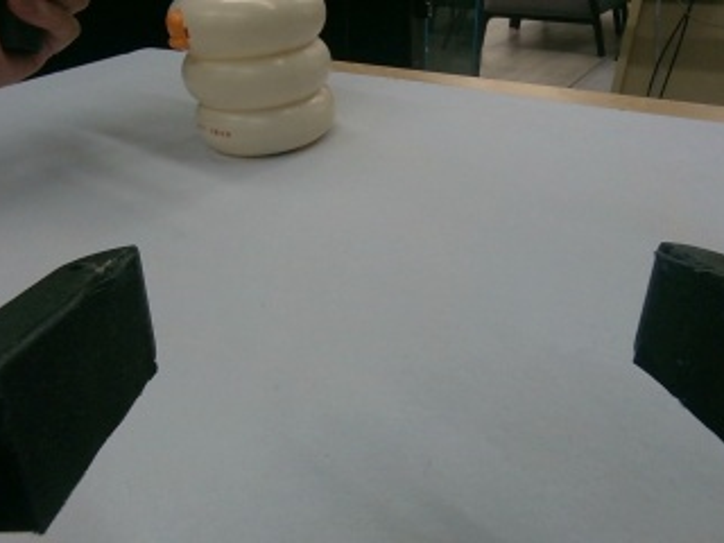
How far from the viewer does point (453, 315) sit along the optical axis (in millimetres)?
204

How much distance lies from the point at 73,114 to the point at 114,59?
0.227m

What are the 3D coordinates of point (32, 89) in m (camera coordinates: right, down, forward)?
(-0.368, -0.204, 0.543)

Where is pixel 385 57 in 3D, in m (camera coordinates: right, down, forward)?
(0.076, -0.681, 1.561)

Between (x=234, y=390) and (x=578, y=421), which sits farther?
(x=234, y=390)

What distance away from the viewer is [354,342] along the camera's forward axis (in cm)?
19.5

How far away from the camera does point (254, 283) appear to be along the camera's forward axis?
9.08 inches

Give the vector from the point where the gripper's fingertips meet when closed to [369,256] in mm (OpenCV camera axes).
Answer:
(-4, -14, 130)

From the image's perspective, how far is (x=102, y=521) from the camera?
0.143 metres

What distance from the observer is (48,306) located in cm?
6.7

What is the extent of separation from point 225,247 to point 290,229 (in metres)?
0.036

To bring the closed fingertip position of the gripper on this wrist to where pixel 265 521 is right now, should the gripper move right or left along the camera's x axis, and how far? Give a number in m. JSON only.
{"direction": "left", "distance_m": 0.036}

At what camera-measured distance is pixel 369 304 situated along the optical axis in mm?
213

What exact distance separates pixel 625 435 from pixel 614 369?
28mm

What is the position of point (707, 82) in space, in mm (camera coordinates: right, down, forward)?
(876, -480, 1244)

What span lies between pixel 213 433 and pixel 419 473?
0.229ft

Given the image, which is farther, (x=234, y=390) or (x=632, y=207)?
(x=632, y=207)

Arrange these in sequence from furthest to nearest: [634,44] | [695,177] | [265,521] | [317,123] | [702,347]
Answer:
[634,44], [317,123], [695,177], [265,521], [702,347]

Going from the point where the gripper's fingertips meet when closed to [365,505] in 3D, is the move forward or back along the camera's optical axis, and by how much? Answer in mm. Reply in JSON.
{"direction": "forward", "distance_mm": 30}

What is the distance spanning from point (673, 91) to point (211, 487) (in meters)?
1.541

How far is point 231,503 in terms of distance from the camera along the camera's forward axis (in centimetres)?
14.5

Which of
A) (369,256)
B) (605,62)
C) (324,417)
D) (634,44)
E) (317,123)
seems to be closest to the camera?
(324,417)

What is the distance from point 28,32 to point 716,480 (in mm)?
401

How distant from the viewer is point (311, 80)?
33.2 cm

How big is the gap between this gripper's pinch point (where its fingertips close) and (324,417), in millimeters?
73

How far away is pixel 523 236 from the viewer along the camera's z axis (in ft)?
0.809
